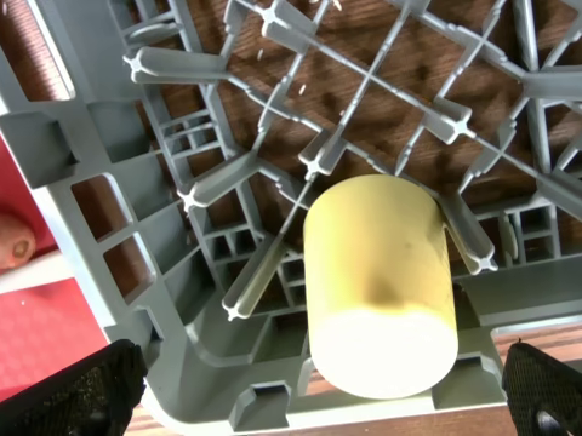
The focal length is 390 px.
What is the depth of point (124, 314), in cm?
18.1
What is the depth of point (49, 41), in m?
0.17
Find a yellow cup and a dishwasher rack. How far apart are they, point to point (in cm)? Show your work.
Yellow cup: at (380, 279), depth ≈ 14.8 cm
Dishwasher rack: at (60, 135), depth ≈ 17.2 cm
Difference in the image plane ≈ 15.0 cm
Depth difference = 17.2 − 14.8 = 2.4 cm
Total distance = √(difference in the image plane² + depth difference²) = √(15.0² + 2.4²) = 15.2 cm
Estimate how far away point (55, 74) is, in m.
0.24
